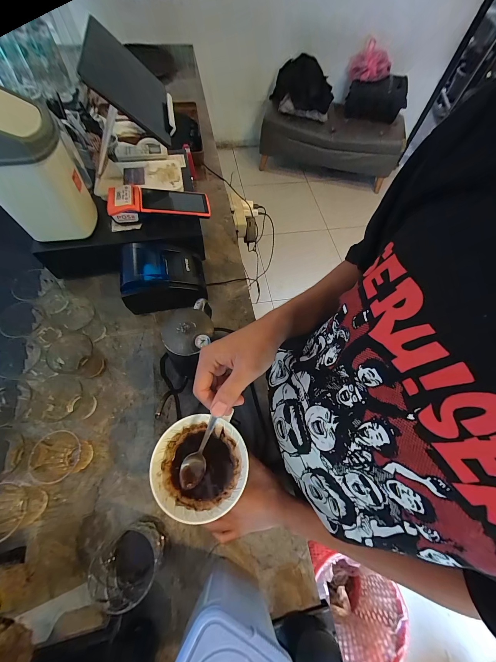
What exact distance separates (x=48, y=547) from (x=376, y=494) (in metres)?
0.504

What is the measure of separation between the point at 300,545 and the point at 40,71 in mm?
1507

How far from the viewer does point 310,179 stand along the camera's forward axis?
2.226m

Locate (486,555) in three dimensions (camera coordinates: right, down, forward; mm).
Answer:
(149, 140, 158)

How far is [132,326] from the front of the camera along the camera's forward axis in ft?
1.881

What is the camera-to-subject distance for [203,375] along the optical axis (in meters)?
0.287

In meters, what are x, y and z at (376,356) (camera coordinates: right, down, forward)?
(0.105, 0.021, 0.207)

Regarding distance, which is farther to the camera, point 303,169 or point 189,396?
point 303,169

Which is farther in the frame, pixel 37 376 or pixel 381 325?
pixel 37 376

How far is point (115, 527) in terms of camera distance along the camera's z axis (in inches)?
16.14

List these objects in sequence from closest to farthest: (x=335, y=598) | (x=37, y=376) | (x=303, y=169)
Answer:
(x=37, y=376) → (x=335, y=598) → (x=303, y=169)

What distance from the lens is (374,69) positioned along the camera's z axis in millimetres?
1795

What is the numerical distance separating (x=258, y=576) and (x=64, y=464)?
1.214 feet

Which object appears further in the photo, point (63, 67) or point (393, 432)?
point (63, 67)

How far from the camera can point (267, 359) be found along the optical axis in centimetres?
28.5

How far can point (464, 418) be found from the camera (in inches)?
6.05

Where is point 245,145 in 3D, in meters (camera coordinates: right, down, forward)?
(-0.020, -1.743, 2.373)

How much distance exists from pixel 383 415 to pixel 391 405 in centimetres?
1.2

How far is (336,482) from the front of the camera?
0.891 feet

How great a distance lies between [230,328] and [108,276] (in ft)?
1.096

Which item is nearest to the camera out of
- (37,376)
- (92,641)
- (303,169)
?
(92,641)

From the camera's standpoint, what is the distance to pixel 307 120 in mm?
1970

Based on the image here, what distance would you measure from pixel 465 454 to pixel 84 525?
53.6cm
